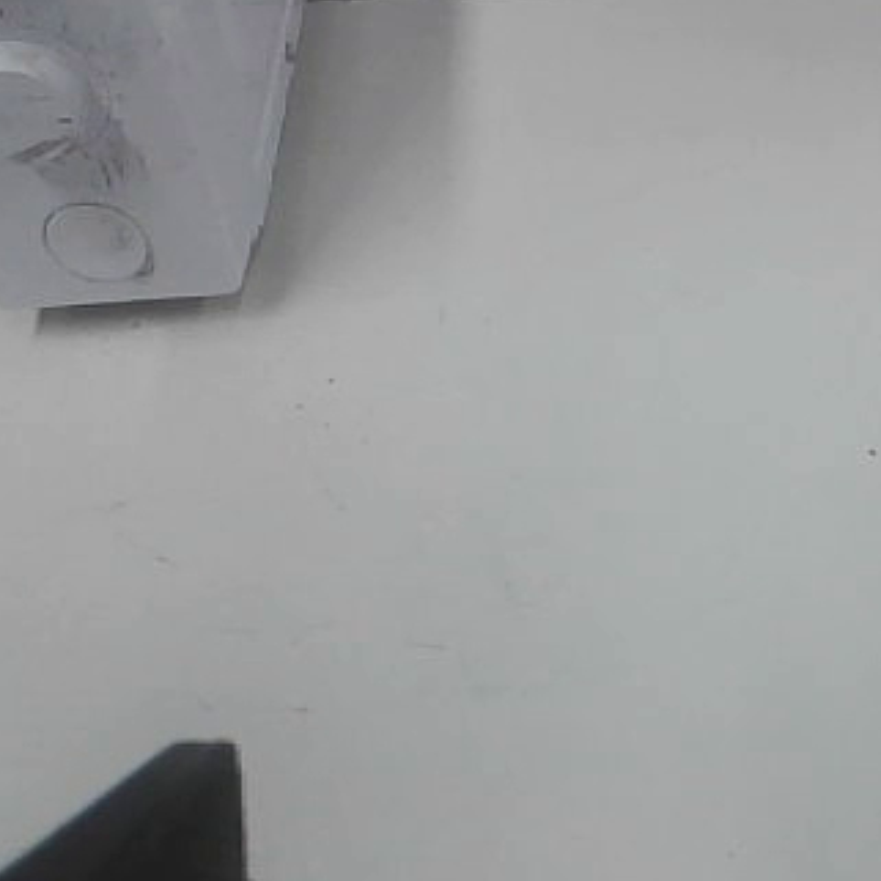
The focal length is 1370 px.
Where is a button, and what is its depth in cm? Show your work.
Location: (97, 242)
Edges: (45, 242), (146, 242)
Size in the image = 146 - 45 = 101 px
Physical size ≈ 3.6 cm
Distance = focal length · physical size / size in the image = 1370 · 3.6 / 101 = 48.8 cm
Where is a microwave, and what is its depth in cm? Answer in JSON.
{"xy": [23, 72], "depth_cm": 43.4}
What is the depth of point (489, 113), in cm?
62.9
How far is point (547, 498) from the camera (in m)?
0.47
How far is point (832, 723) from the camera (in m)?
0.41
